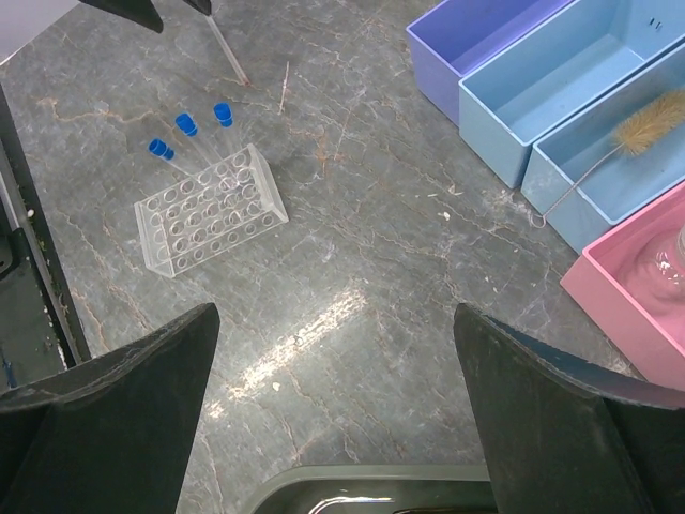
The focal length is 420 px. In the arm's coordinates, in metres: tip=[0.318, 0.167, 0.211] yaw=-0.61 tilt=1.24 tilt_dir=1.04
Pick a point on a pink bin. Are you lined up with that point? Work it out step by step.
Pink bin: pixel (653, 345)
Going straight down, the gripper lands at: (396, 372)
Gap right in the image ≈ 0.158 m
Gap up in the image ≈ 0.004 m
Image right, in the arm's axes = (cos(yaw), sin(yaw)) = (cos(-0.61), sin(-0.61)) = (0.820, -0.573)
Image up, in the arm's axes = (-sin(yaw), cos(yaw)) = (0.573, 0.820)
Move = gap right * image right + gap up * image up = 0.158 * (0.820, -0.573) + 0.004 * (0.573, 0.820) = (0.132, -0.087) m
New position = tip + move = (0.318, 0.167) + (0.132, -0.087) = (0.450, 0.080) m
Length of the move = sqrt(0.132^2 + (-0.087)^2) = 0.158 m
Lined up (within 0.02 m)? 0.158 >= 0.02, so no
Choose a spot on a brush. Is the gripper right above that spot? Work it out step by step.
Brush: pixel (638, 133)
Going straight down, the gripper lands at: (396, 372)
Gap right in the image ≈ 0.183 m
Gap up in the image ≈ 0.149 m
Image right, in the arm's axes = (cos(yaw), sin(yaw)) = (cos(-0.61), sin(-0.61)) = (0.820, -0.573)
Image up, in the arm's axes = (-sin(yaw), cos(yaw)) = (0.573, 0.820)
Move = gap right * image right + gap up * image up = 0.183 * (0.820, -0.573) + 0.149 * (0.573, 0.820) = (0.235, 0.017) m
New position = tip + move = (0.318, 0.167) + (0.235, 0.017) = (0.553, 0.184) m
Length of the move = sqrt(0.235^2 + 0.017^2) = 0.236 m
Lined up (within 0.02 m)? 0.236 >= 0.02, so no
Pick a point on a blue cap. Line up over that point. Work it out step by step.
Blue cap: pixel (184, 122)
Going straight down, the gripper lands at: (396, 372)
Gap right in the image ≈ -0.157 m
Gap up in the image ≈ 0.199 m
Image right, in the arm's axes = (cos(yaw), sin(yaw)) = (cos(-0.61), sin(-0.61)) = (0.820, -0.573)
Image up, in the arm's axes = (-sin(yaw), cos(yaw)) = (0.573, 0.820)
Move = gap right * image right + gap up * image up = -0.157 * (0.820, -0.573) + 0.199 * (0.573, 0.820) = (-0.015, 0.253) m
New position = tip + move = (0.318, 0.167) + (-0.015, 0.253) = (0.303, 0.420) m
Length of the move = sqrt((-0.015)^2 + 0.253^2) = 0.253 m
Lined up before moving (within 0.02 m)? 0.253 >= 0.02, so no
